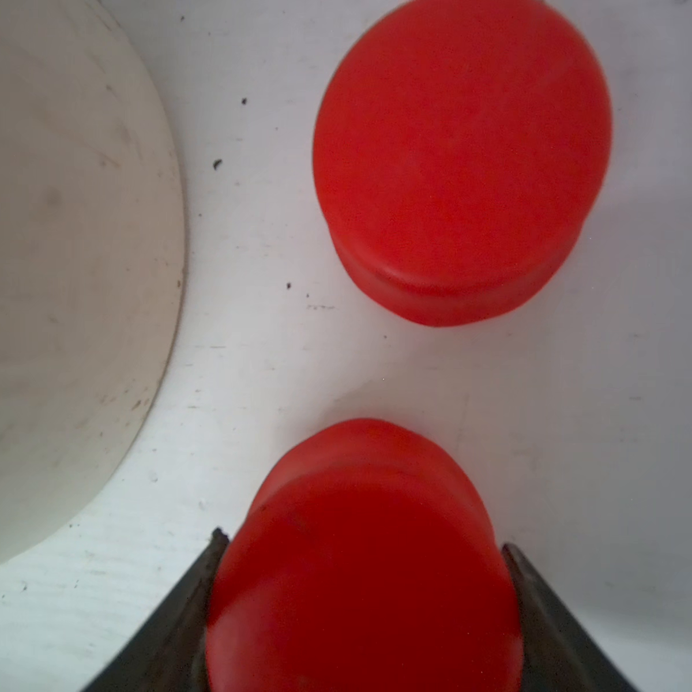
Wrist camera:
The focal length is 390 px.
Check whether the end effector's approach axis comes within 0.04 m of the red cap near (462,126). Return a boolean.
false
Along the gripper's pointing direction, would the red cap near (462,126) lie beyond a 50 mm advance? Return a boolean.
false
